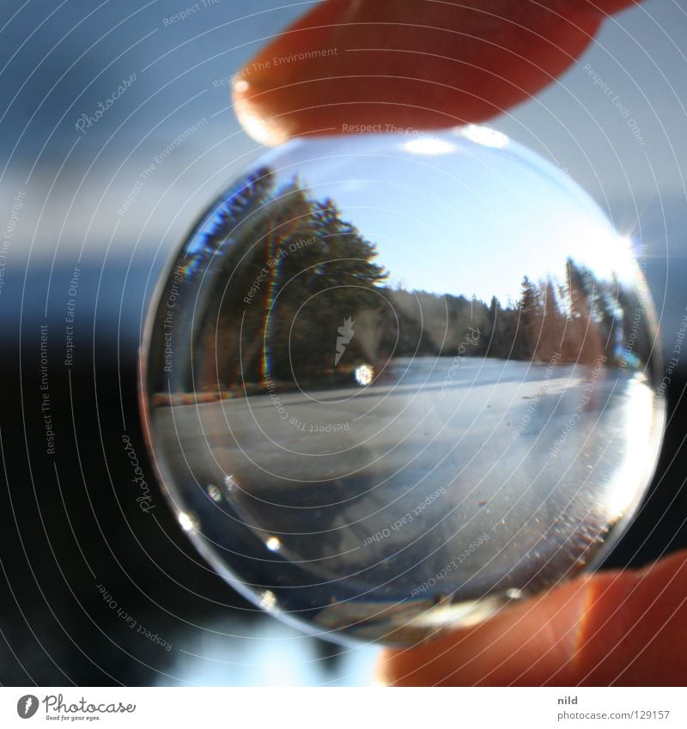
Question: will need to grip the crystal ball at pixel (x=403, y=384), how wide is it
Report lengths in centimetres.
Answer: 4.9

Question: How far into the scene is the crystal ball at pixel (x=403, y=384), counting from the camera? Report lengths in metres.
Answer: 0.046

